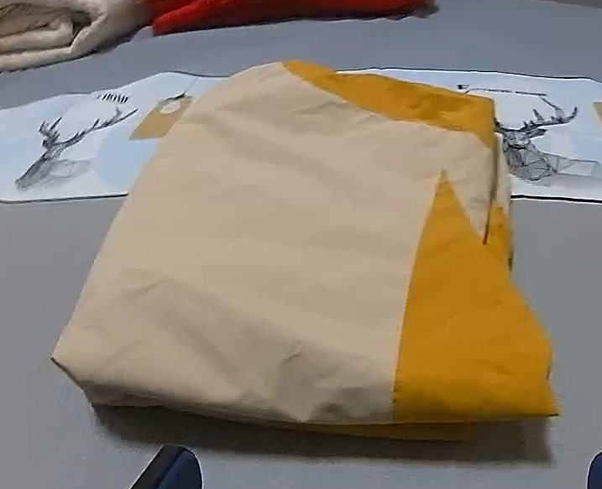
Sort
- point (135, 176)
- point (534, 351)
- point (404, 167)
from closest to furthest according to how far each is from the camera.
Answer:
point (534, 351) < point (404, 167) < point (135, 176)

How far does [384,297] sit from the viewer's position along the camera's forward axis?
0.985 feet

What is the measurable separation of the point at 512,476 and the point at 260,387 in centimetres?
15.5

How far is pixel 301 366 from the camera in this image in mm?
270

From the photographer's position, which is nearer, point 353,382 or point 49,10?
point 353,382

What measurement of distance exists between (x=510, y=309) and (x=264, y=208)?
183 mm

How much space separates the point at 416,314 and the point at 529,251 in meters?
0.17

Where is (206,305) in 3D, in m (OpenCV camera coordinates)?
(-0.055, 0.034, 0.297)

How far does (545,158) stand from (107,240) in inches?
17.19

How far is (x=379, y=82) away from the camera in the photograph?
48.9 centimetres

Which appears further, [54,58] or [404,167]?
[54,58]

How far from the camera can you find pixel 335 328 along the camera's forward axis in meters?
0.28

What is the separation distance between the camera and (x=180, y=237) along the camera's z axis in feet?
1.15

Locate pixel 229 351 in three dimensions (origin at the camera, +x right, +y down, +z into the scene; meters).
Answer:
(-0.040, 0.058, 0.281)

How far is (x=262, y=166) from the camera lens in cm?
41.3

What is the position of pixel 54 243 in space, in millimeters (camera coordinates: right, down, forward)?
(-263, -7, 508)

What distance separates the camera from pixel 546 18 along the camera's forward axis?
907 mm

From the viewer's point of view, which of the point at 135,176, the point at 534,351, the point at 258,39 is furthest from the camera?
the point at 258,39

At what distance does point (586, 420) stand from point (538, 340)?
0.08 meters

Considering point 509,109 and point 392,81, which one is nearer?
point 392,81

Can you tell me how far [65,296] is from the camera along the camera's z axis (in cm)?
44.1

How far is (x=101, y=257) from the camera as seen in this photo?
35.3cm

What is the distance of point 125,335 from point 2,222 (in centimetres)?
38.1
